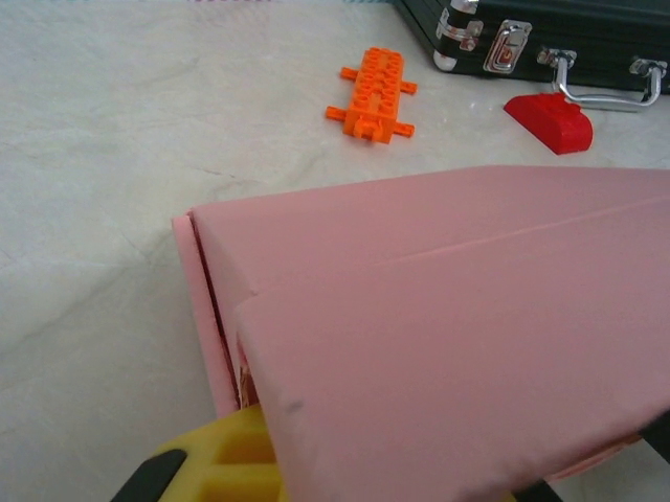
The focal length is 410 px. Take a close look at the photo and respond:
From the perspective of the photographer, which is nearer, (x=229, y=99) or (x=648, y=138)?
(x=229, y=99)

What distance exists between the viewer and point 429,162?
26.3cm

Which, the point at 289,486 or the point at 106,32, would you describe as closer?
the point at 289,486

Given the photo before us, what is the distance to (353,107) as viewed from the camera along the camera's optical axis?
0.259 meters

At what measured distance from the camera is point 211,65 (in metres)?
0.307

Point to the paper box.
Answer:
(450, 335)

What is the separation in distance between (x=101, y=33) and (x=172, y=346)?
0.931 ft

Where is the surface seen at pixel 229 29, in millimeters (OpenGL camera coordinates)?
(-86, 193, -353)

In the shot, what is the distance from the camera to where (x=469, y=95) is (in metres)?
0.337

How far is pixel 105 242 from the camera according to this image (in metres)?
0.183

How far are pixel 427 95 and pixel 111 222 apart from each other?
0.822 ft

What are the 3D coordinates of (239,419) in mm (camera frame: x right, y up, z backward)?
(-16, -30, -73)

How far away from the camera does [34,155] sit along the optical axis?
0.699ft

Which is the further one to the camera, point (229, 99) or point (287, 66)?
point (287, 66)

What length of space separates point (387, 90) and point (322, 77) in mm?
70

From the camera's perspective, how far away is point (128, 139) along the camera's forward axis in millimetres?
233

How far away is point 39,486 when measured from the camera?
0.393 feet

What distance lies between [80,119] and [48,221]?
0.280 ft
